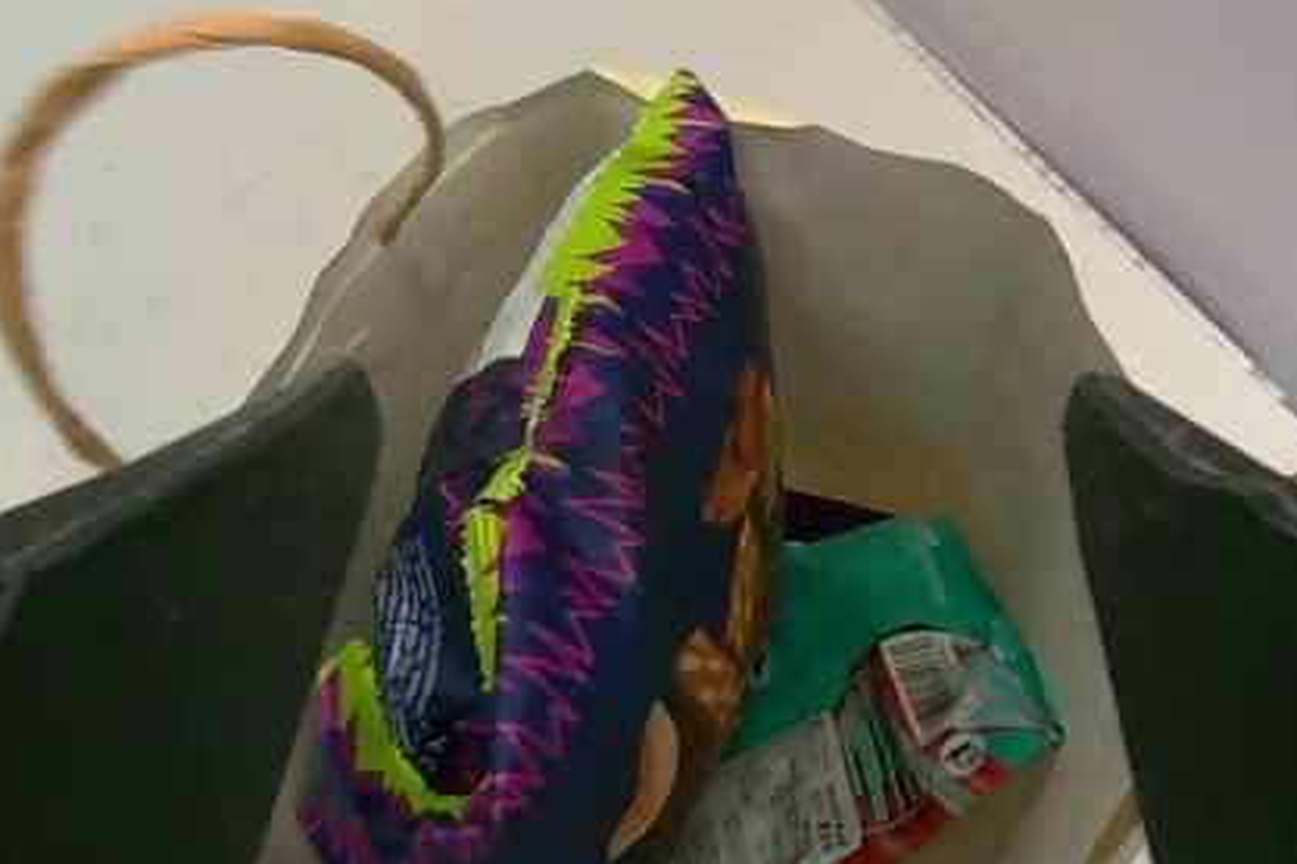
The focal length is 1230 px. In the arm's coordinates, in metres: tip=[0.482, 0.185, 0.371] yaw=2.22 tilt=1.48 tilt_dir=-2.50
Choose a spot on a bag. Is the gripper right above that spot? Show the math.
Bag: pixel (933, 332)
Going straight down, the gripper lands at: (680, 850)
Gap right in the picture ≈ 0.061 m
Gap up in the picture ≈ 0.100 m
Picture right, in the arm's axes = (cos(yaw), sin(yaw)) = (cos(2.22), sin(2.22)) = (-0.605, 0.797)
Picture up, in the arm's axes = (-sin(yaw), cos(yaw)) = (-0.797, -0.605)
Move = gap right × picture right + gap up × picture up = 0.061 × (-0.605, 0.797) + 0.100 × (-0.797, -0.605) = (-0.117, -0.012) m
Target = tip + move = (0.482, 0.185) + (-0.117, -0.012) = (0.365, 0.173) m
Length of the move = √((-0.117)² + (-0.012)²) = 0.118 m
Lined up (within 0.02 m)? 0.118 ≥ 0.02, so no
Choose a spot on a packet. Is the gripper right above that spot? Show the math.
Packet: pixel (899, 690)
Going straight down, the gripper lands at: (680, 850)
Gap right in the picture ≈ 0.055 m
Gap up in the picture ≈ 0.017 m
Picture right, in the arm's axes = (cos(yaw), sin(yaw)) = (cos(2.22), sin(2.22)) = (-0.605, 0.797)
Picture up, in the arm's axes = (-sin(yaw), cos(yaw)) = (-0.797, -0.605)
Move = gap right × picture right + gap up × picture up = 0.055 × (-0.605, 0.797) + 0.017 × (-0.797, -0.605) = (-0.047, 0.034) m
Target = tip + move = (0.482, 0.185) + (-0.047, 0.034) = (0.435, 0.219) m
Length of the move = √((-0.047)² + 0.034²) = 0.058 m
Lined up (within 0.02 m)? 0.058 ≥ 0.02, so no
